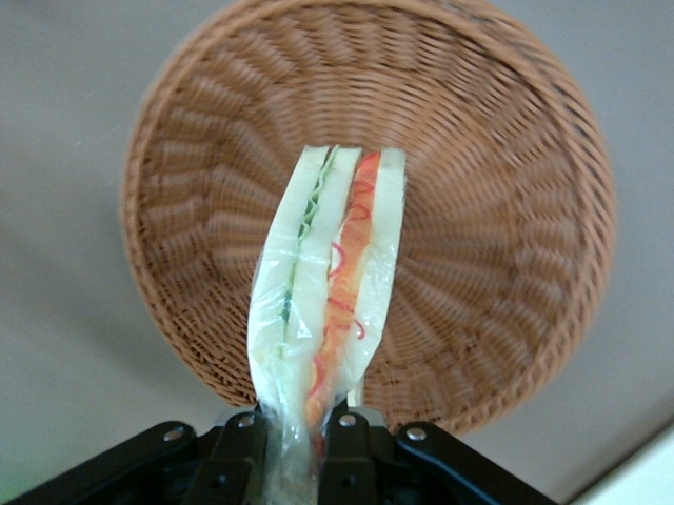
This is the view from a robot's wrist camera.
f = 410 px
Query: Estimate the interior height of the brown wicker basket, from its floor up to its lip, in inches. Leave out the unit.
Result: 1.7
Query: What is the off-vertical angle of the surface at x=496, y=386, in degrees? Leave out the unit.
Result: 28
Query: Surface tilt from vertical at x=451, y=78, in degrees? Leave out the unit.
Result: 25
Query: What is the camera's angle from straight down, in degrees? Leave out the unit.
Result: 20
